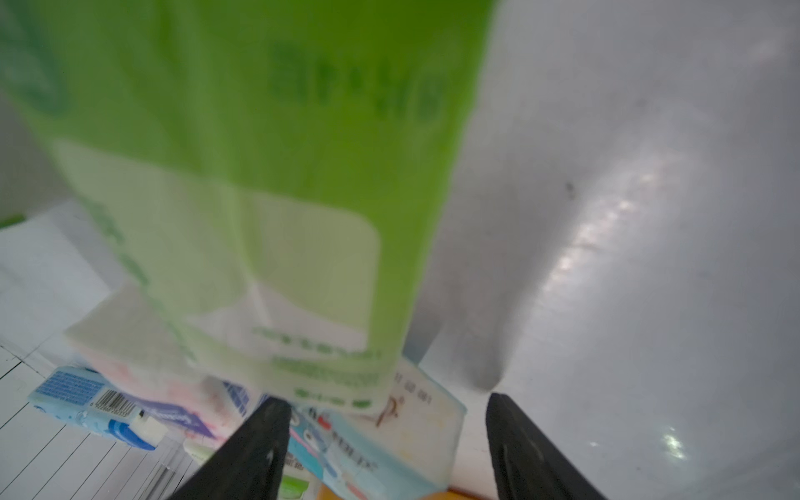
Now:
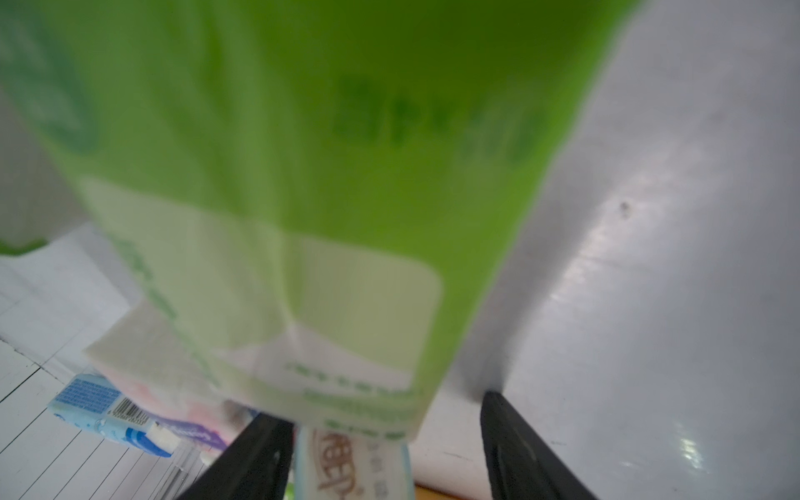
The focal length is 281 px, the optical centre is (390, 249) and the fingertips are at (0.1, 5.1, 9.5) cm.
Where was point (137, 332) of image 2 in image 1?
[117, 314]
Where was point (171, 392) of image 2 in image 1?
[150, 372]
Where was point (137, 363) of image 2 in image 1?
[117, 344]
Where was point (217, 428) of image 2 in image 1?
[197, 409]
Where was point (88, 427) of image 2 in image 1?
[70, 419]
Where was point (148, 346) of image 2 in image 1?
[126, 327]
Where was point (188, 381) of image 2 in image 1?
[167, 361]
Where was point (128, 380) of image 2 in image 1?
[107, 360]
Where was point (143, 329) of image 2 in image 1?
[123, 311]
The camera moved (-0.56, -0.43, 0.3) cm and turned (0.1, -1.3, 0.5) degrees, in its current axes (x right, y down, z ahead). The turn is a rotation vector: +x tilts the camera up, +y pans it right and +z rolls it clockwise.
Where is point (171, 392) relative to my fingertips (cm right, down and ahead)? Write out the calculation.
Match in image 1: (150, 372)
Lens distortion: small
With the camera's turn undone = (150, 372) rotated by (-0.1, 1.3, -0.5) degrees = (162, 372)
Disparity in y = 372 - 392 = -20 px
Pixels from centre = 372 - 249 = 123 px
Depth = (focal length · move down - pixels from centre · move ahead) / disparity = (281 · (-0.43) - 123 · 0.3) / (-20) = (-120.83 - 36.9) / (-20) = -157.73 / (-20) = 7.9 cm
Right of the camera ≈ -6.2 cm
Down from the camera ≈ 3.8 cm
Offset = (right, down, depth) - fingertips = (-6.2, 3.8, 7.9) - (0.1, 5.1, 9.5) = (-6.3, -1.3, -1.6) cm
Is that point where the fingertips would close? no
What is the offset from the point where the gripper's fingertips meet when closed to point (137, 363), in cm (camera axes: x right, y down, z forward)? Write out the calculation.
Match in image 1: (117, 344)
Lens distortion: small
With the camera's turn undone = (117, 344) rotated by (-0.1, 1.3, -0.5) degrees = (130, 345)
Disparity in y = 345 - 363 = -18 px
Pixels from centre = 345 - 249 = 96 px
Depth = (focal length · move down - pixels from centre · move ahead) / disparity = (281 · (-0.43) - 96 · 0.3) / (-18) = (-120.83 - 28.8) / (-18) = -149.63 / (-18) = 8.3 cm
Right of the camera ≈ -7.5 cm
Down from the camera ≈ 3.1 cm
Offset = (right, down, depth) - fingertips = (-7.5, 3.1, 8.3) - (0.1, 5.1, 9.5) = (-7.6, -2.0, -1.2) cm
Is that point where the fingertips would close? no
